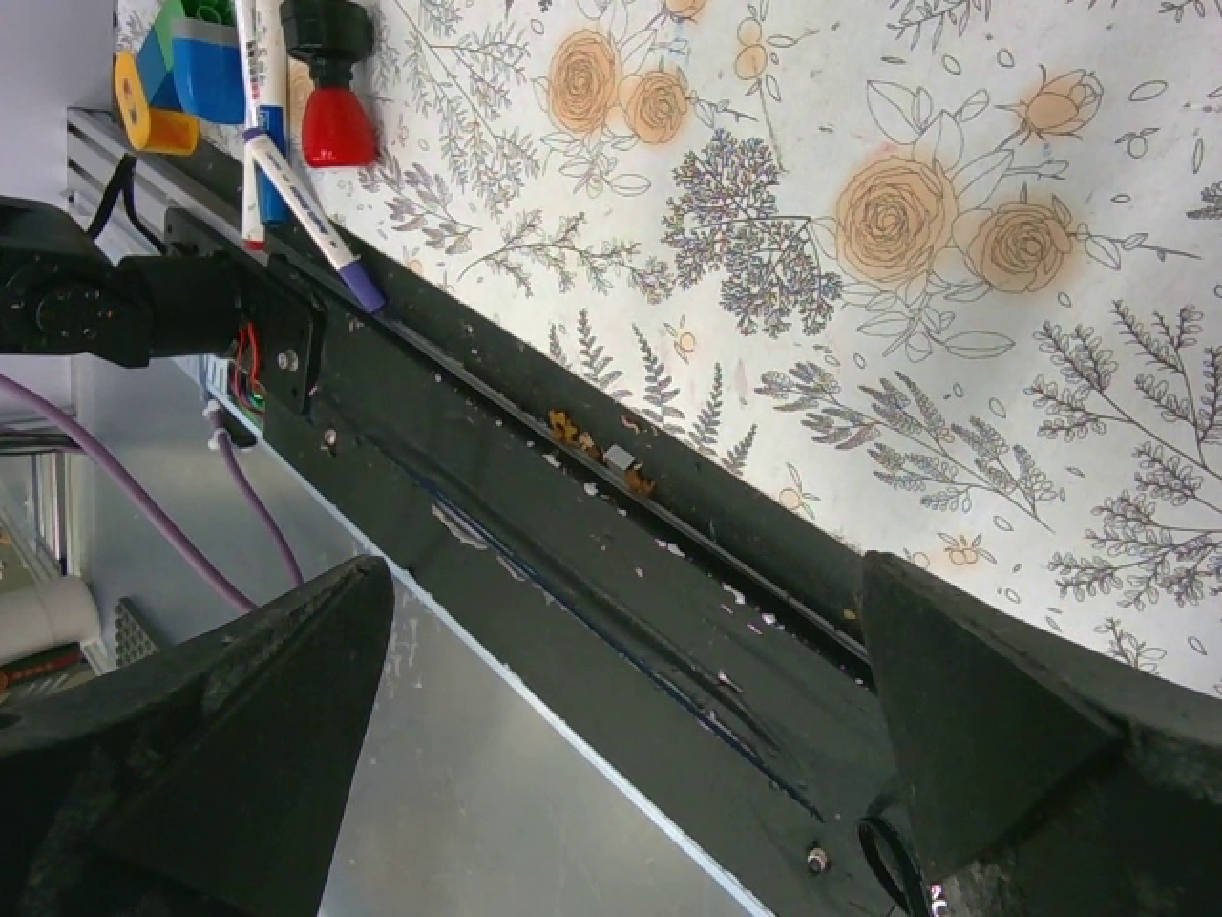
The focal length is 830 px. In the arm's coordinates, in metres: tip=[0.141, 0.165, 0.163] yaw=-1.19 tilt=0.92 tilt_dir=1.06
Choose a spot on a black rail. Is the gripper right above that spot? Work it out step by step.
Black rail: pixel (613, 516)
Where the gripper would land: (944, 443)
Error right in the image ≈ -0.141 m
Error up in the image ≈ -0.048 m
Image right, in the arm's axes = (cos(yaw), sin(yaw)) = (cos(-1.19), sin(-1.19)) = (0.372, -0.928)
Image up, in the arm's axes = (-sin(yaw), cos(yaw)) = (0.928, 0.372)
Move = error right × image right + error up × image up = -0.141 × (0.372, -0.928) + (-0.048) × (0.928, 0.372) = (-0.097, 0.113) m
New position = tip + move = (0.141, 0.165) + (-0.097, 0.113) = (0.044, 0.278) m
Length of the move = √((-0.097)² + 0.113²) = 0.149 m
Lined up (within 0.02 m)? 0.149 ≥ 0.02, so no
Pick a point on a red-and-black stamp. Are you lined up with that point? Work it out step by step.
Red-and-black stamp: pixel (333, 119)
Where the gripper would land: (944, 443)
Error right in the image ≈ -0.298 m
Error up in the image ≈ 0.135 m
Image right, in the arm's axes = (cos(yaw), sin(yaw)) = (cos(-1.19), sin(-1.19)) = (0.372, -0.928)
Image up, in the arm's axes = (-sin(yaw), cos(yaw)) = (0.928, 0.372)
Move = error right × image right + error up × image up = -0.298 × (0.372, -0.928) + 0.135 × (0.928, 0.372) = (0.014, 0.327) m
New position = tip + move = (0.141, 0.165) + (0.014, 0.327) = (0.155, 0.492) m
Length of the move = √(0.014² + 0.327²) = 0.327 m
Lined up (within 0.02 m)? 0.327 ≥ 0.02, so no
